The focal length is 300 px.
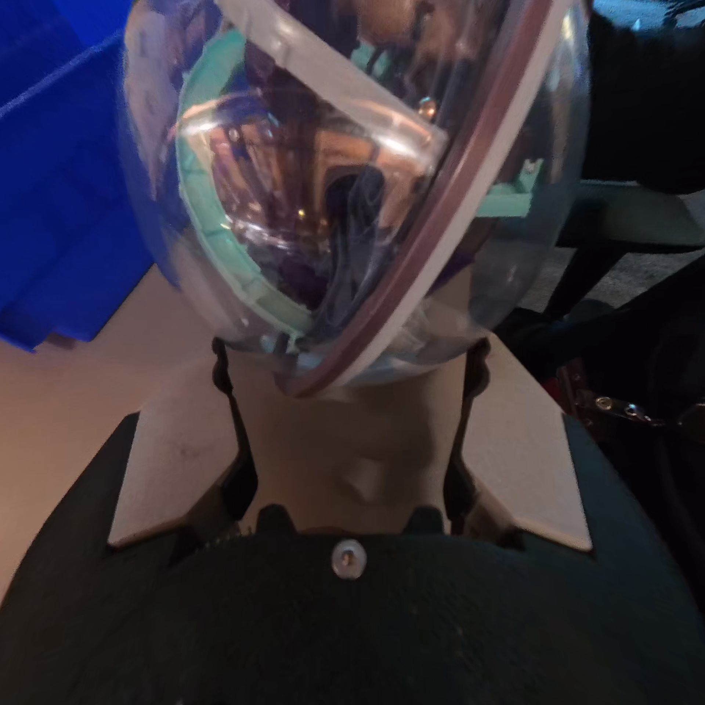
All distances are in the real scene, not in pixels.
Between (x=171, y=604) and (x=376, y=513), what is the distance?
0.117 meters

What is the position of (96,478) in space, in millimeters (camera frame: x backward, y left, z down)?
(-66, 57, 28)

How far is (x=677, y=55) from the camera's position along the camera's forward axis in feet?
0.719

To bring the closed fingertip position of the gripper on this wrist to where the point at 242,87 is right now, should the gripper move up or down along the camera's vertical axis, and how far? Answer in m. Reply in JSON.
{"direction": "up", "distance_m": 0.038}

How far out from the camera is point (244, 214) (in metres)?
0.066

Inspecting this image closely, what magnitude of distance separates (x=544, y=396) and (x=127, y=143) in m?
0.132

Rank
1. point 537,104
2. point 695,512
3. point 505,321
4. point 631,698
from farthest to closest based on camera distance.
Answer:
point 505,321 > point 695,512 > point 537,104 > point 631,698

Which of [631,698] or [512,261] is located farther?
[512,261]

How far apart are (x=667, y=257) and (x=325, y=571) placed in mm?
1798

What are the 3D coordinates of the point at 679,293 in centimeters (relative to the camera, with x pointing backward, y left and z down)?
(-22.4, -24.7, -4.4)

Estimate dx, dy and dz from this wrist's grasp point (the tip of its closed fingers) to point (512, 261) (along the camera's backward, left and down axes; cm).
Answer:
(7.9, -4.0, -0.8)

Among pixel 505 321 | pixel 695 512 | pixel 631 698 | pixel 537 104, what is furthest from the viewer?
pixel 505 321

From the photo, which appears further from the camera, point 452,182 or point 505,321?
point 505,321

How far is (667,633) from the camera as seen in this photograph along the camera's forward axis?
4.5 centimetres

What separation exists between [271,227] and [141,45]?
0.050 metres

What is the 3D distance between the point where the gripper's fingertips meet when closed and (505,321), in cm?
28.5

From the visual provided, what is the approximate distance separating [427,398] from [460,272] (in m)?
0.115

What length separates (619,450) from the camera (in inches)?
8.27

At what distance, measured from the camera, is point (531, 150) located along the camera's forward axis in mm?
61

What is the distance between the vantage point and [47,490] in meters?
0.150

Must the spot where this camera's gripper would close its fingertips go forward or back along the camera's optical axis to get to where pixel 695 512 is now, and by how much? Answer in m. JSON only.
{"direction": "forward", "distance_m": 0.022}

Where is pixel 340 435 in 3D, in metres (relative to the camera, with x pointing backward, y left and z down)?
(-0.163, 0.006, 0.046)

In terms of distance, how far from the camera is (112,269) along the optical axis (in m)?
0.183

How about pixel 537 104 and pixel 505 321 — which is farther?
pixel 505 321

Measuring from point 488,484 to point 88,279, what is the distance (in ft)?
0.726

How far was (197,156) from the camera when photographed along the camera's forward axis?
64 mm

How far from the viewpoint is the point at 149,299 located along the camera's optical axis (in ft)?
0.659
